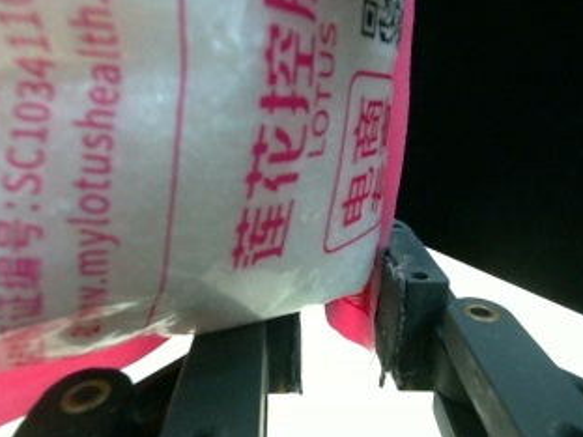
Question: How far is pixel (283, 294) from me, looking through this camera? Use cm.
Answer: 6.8

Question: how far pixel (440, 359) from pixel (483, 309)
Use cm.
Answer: 1.2

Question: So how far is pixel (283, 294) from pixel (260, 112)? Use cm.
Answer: 3.2

